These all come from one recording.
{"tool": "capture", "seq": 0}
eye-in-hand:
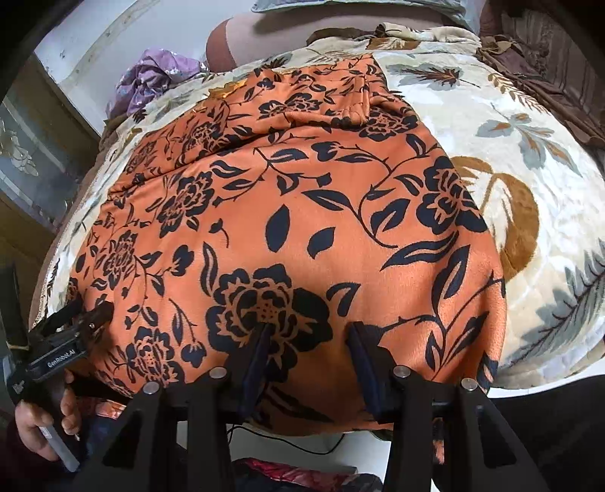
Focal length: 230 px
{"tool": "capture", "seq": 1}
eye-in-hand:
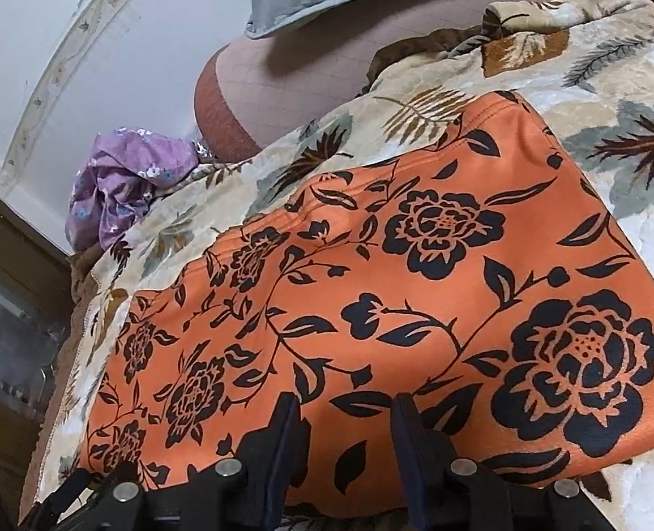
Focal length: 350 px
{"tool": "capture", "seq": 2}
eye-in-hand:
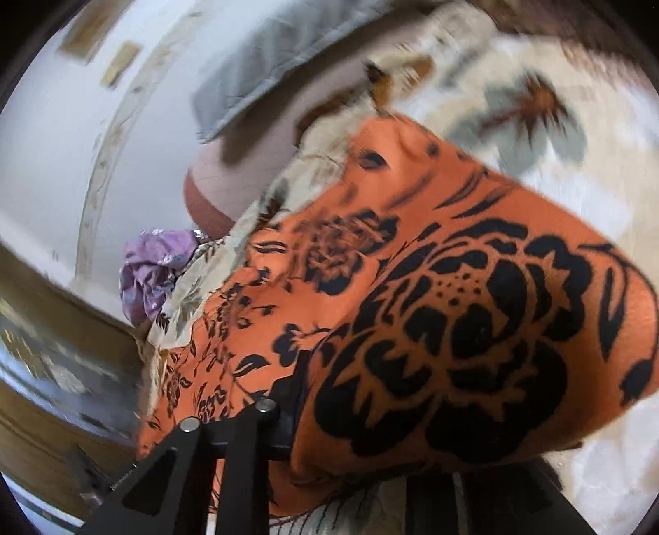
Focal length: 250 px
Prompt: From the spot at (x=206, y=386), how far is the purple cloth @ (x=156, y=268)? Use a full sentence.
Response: A string stretched from the spot at (x=206, y=386) to the purple cloth @ (x=156, y=268) would measure 484 mm.

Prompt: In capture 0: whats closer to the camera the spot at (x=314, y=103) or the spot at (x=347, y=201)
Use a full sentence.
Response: Of the spot at (x=314, y=103) and the spot at (x=347, y=201), nearest the camera position is the spot at (x=347, y=201).

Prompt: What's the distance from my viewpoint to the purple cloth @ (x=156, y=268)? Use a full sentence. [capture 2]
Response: The purple cloth @ (x=156, y=268) lies at roughly 537 mm from the camera.

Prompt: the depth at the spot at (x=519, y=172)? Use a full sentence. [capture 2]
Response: The spot at (x=519, y=172) appears at a camera distance of 114 mm.

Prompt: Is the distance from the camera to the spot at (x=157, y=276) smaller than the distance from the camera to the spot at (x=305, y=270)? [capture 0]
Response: no

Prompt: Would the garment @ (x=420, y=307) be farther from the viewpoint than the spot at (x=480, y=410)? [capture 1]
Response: yes

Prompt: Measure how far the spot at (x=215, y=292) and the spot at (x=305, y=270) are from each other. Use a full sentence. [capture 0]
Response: A string stretched from the spot at (x=215, y=292) to the spot at (x=305, y=270) would measure 62 mm.

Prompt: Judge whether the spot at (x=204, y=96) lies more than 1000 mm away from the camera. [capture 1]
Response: no

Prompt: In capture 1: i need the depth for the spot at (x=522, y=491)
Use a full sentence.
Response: Looking through the camera, the spot at (x=522, y=491) is about 58 mm away.

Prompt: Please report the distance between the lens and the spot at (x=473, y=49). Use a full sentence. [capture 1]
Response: The distance between the camera and the spot at (x=473, y=49) comes out to 383 mm.

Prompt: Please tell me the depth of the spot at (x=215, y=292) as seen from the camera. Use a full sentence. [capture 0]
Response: The spot at (x=215, y=292) has a depth from the camera of 145 mm.

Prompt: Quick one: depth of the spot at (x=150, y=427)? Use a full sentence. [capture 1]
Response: The distance between the lens and the spot at (x=150, y=427) is 239 mm.

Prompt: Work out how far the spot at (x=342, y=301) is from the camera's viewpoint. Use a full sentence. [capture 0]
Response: The estimated depth of the spot at (x=342, y=301) from the camera is 125 mm.

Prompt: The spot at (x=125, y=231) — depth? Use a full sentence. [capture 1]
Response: The z-distance from the camera to the spot at (x=125, y=231) is 634 mm.

